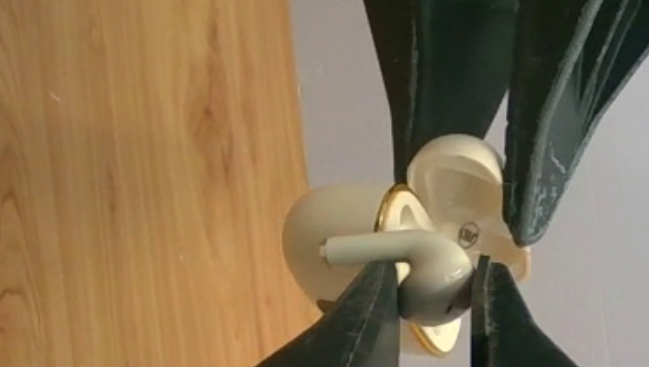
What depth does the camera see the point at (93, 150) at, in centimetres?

40.0

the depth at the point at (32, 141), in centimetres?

36.2

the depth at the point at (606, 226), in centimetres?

56.2

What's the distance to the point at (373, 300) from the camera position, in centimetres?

11.8

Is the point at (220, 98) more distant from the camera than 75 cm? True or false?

False

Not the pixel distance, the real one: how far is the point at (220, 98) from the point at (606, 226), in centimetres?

30.6

